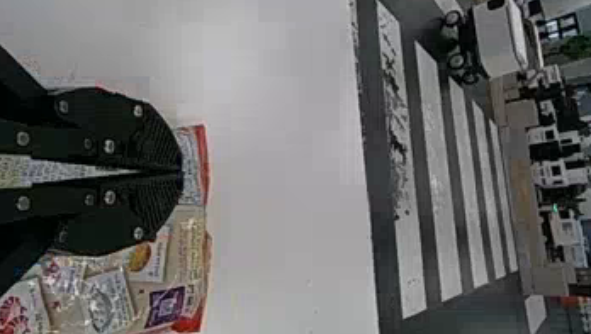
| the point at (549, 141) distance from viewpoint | 768cm |
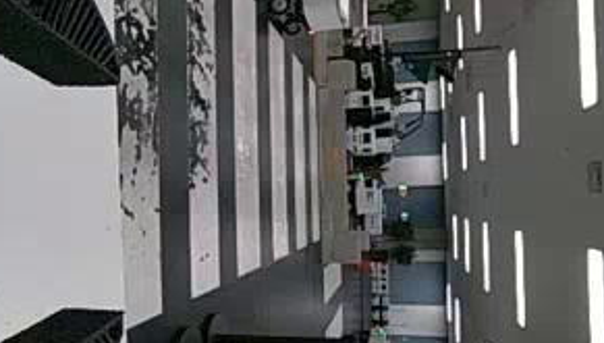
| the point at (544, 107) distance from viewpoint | 498cm |
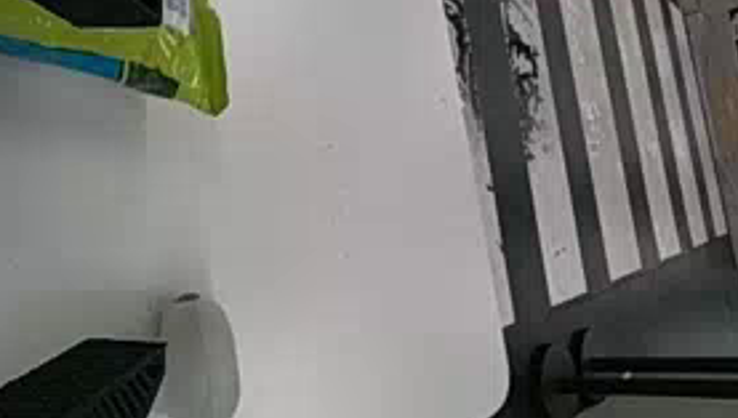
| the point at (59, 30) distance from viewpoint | 26cm |
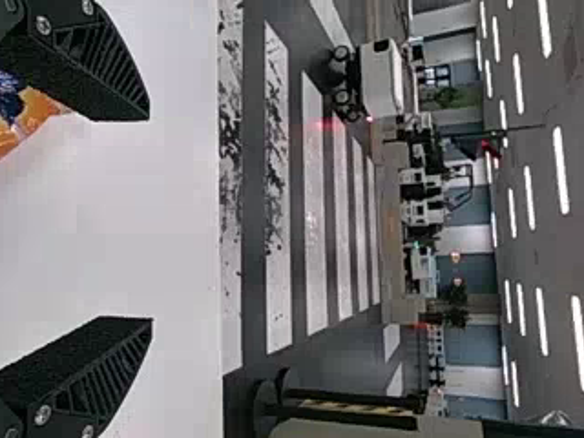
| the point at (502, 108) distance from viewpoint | 989cm |
